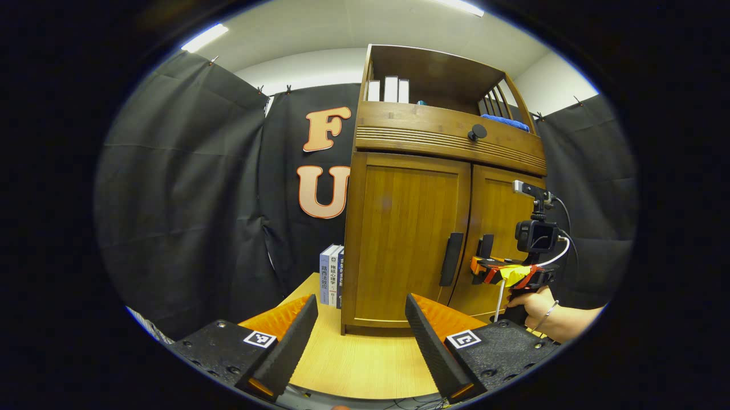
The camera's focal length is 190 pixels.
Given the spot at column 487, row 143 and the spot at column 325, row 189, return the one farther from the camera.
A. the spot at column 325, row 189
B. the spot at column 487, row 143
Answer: A. the spot at column 325, row 189
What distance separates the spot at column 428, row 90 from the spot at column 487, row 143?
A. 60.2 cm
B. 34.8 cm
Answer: A. 60.2 cm
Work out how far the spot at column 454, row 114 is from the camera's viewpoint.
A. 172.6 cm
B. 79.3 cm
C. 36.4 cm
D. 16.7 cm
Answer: C. 36.4 cm
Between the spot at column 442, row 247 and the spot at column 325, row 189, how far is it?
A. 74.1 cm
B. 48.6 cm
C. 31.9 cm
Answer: A. 74.1 cm
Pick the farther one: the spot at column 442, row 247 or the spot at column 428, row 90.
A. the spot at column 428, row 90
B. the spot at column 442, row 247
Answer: A. the spot at column 428, row 90
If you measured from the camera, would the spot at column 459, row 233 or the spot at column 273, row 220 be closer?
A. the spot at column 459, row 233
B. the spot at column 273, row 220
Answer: A. the spot at column 459, row 233
